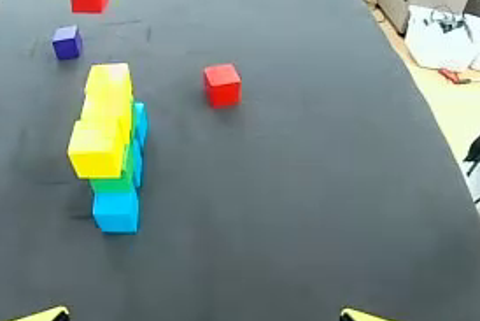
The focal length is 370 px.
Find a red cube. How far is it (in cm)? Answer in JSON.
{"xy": [223, 79], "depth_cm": 36.0}
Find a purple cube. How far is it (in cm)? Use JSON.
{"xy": [67, 39], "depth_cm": 41.0}
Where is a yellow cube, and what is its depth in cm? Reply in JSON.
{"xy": [93, 144], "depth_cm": 23.8}
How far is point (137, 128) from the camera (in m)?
0.32
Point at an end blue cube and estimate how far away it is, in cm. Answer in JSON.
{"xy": [112, 207], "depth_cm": 27.6}
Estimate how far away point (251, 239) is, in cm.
29.3
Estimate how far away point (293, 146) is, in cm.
34.8
